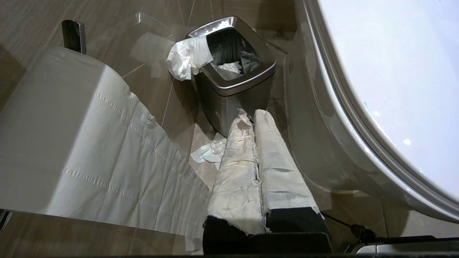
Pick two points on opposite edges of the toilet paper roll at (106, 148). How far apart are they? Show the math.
Real span ~ 10.3 cm
Endpoints: (95, 220), (118, 74)
Span in the image = sqrt((118 - 95)**2 + (220 - 74)**2) = 148 px
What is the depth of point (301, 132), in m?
0.688
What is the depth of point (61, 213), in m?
0.132
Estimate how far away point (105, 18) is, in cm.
28.6
